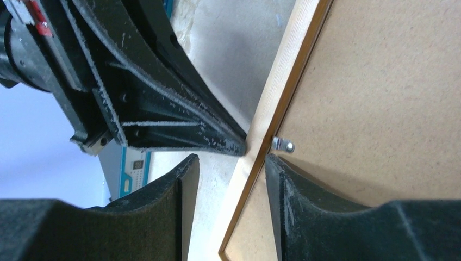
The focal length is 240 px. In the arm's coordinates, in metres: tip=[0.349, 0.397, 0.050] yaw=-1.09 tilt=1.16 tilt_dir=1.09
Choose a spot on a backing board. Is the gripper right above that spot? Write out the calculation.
Backing board: pixel (380, 98)
Spot straight below the gripper: (240, 157)
Offset right in the image ≈ 0.076 m
Offset up in the image ≈ 0.033 m
Image right, in the arm's axes = (cos(yaw), sin(yaw)) = (cos(-1.09), sin(-1.09)) = (0.462, -0.887)
Image up, in the arm's axes = (-sin(yaw), cos(yaw)) = (0.887, 0.462)
Move = offset right * image right + offset up * image up = 0.076 * (0.462, -0.887) + 0.033 * (0.887, 0.462) = (0.064, -0.052) m
Target = tip + move = (0.349, 0.397) + (0.064, -0.052) = (0.413, 0.345) m
Length of the move = sqrt(0.064^2 + (-0.052)^2) = 0.082 m
Lined up (within 0.02 m)? 0.082 >= 0.02, so no
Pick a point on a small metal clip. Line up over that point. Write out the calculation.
Small metal clip: pixel (282, 144)
Spot straight below the gripper: (240, 157)
Offset right in the image ≈ 0.021 m
Offset up in the image ≈ 0.008 m
Image right, in the arm's axes = (cos(yaw), sin(yaw)) = (cos(-1.09), sin(-1.09)) = (0.462, -0.887)
Image up, in the arm's axes = (-sin(yaw), cos(yaw)) = (0.887, 0.462)
Move = offset right * image right + offset up * image up = 0.021 * (0.462, -0.887) + 0.008 * (0.887, 0.462) = (0.017, -0.015) m
Target = tip + move = (0.349, 0.397) + (0.017, -0.015) = (0.366, 0.382) m
Length of the move = sqrt(0.017^2 + (-0.015)^2) = 0.023 m
Lined up before the move (within 0.02 m)? 0.023 >= 0.02, so no
